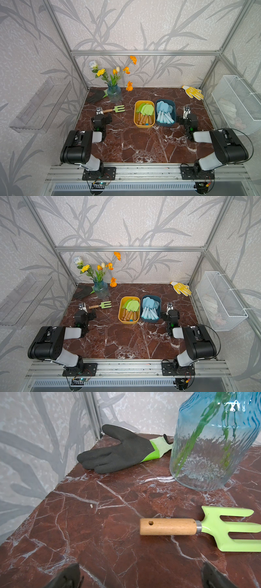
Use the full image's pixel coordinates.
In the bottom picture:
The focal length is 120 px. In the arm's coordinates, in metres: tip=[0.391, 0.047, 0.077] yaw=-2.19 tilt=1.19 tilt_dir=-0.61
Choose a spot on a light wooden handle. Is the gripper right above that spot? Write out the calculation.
Light wooden handle: pixel (171, 527)
Going straight down, the gripper lands at: (141, 585)
Error right in the picture ~ 0.042 m
Error up in the picture ~ 0.060 m
Picture right, in the arm's axes = (cos(yaw), sin(yaw)) = (cos(-2.19), sin(-2.19)) = (-0.580, -0.814)
Picture up, in the arm's axes = (-sin(yaw), cos(yaw)) = (0.814, -0.580)
Move = error right * picture right + error up * picture up = 0.042 * (-0.580, -0.814) + 0.060 * (0.814, -0.580) = (0.024, -0.069) m
Goal = tip + move = (0.391, 0.047) + (0.024, -0.069) = (0.415, -0.022) m
Length of the move = sqrt(0.024**2 + (-0.069)**2) = 0.073 m
Lined up (within 0.02 m)? 0.073 >= 0.02, so no
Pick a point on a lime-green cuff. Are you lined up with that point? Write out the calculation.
Lime-green cuff: pixel (152, 455)
Going straight down, the gripper lands at: (141, 585)
Error right in the picture ~ 0.032 m
Error up in the picture ~ 0.245 m
Picture right, in the arm's axes = (cos(yaw), sin(yaw)) = (cos(-2.19), sin(-2.19)) = (-0.580, -0.814)
Picture up, in the arm's axes = (-sin(yaw), cos(yaw)) = (0.814, -0.580)
Move = error right * picture right + error up * picture up = 0.032 * (-0.580, -0.814) + 0.245 * (0.814, -0.580) = (0.181, -0.168) m
Goal = tip + move = (0.391, 0.047) + (0.181, -0.168) = (0.572, -0.121) m
Length of the move = sqrt(0.181**2 + (-0.168)**2) = 0.247 m
Lined up (within 0.02 m)? 0.247 >= 0.02, so no
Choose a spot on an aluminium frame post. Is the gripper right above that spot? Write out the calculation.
Aluminium frame post: pixel (92, 412)
Going straight down, the gripper lands at: (141, 585)
Error right in the picture ~ -0.144 m
Error up in the picture ~ 0.418 m
Picture right, in the arm's axes = (cos(yaw), sin(yaw)) = (cos(-2.19), sin(-2.19)) = (-0.580, -0.814)
Picture up, in the arm's axes = (-sin(yaw), cos(yaw)) = (0.814, -0.580)
Move = error right * picture right + error up * picture up = -0.144 * (-0.580, -0.814) + 0.418 * (0.814, -0.580) = (0.424, -0.125) m
Goal = tip + move = (0.391, 0.047) + (0.424, -0.125) = (0.815, -0.078) m
Length of the move = sqrt(0.424**2 + (-0.125)**2) = 0.442 m
Lined up (within 0.02 m)? 0.442 >= 0.02, so no
